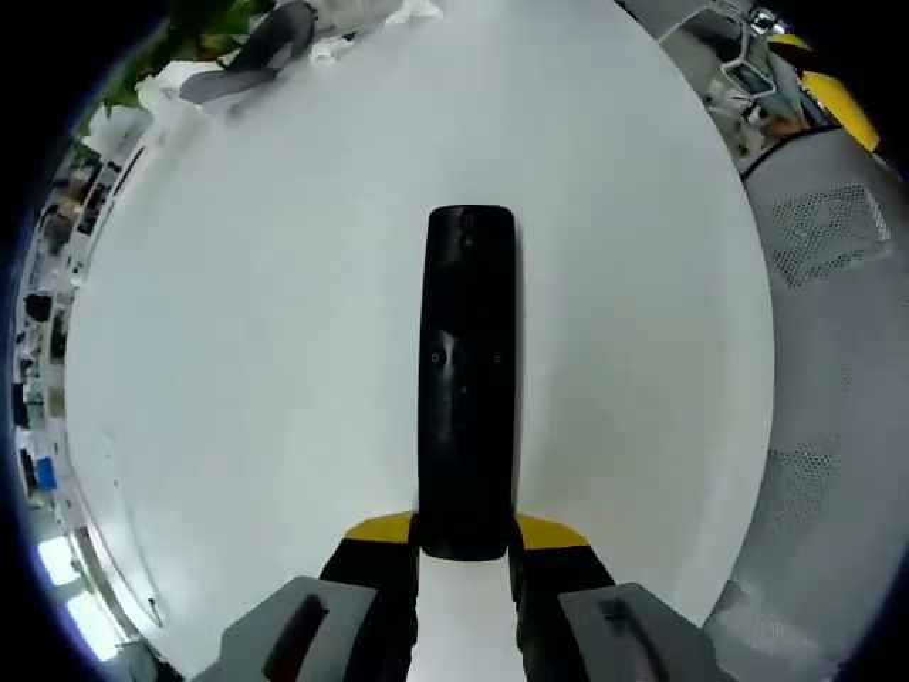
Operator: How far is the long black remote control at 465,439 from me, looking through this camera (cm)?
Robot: ~10.9 centimeters.
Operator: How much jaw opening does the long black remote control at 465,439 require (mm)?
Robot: ~36 millimeters.
